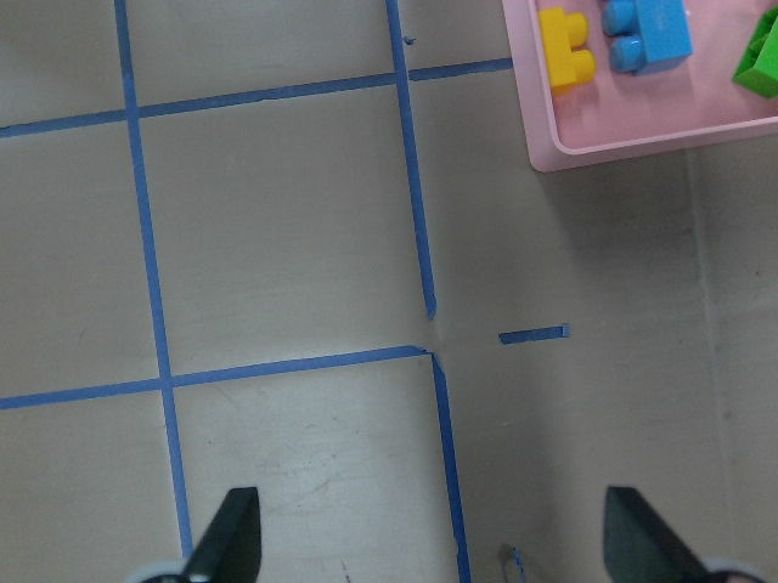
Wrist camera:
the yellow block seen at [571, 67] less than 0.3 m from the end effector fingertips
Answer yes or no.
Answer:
No
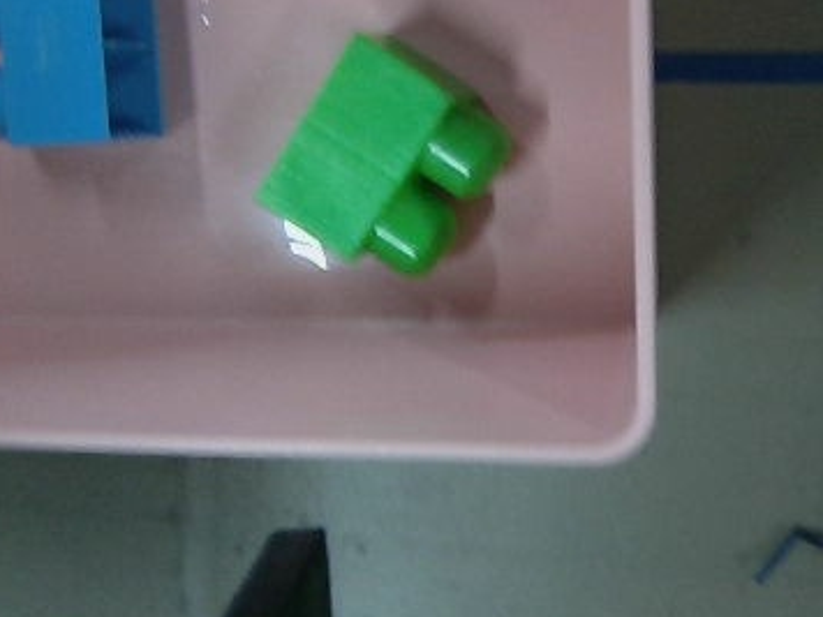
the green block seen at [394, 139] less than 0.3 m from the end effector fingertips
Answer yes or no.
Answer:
Yes
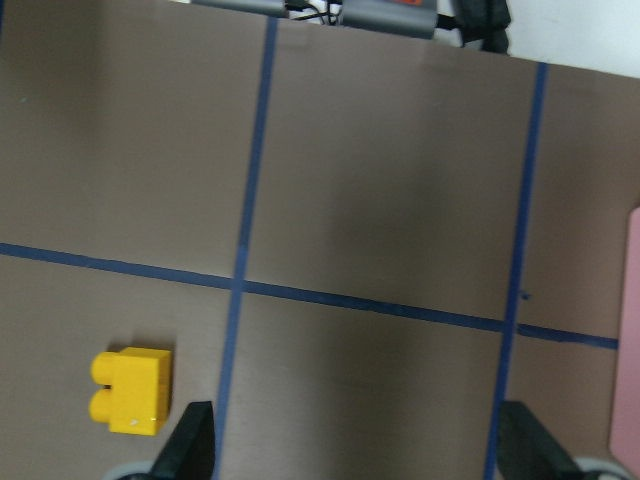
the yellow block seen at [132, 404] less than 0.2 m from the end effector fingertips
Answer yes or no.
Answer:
No
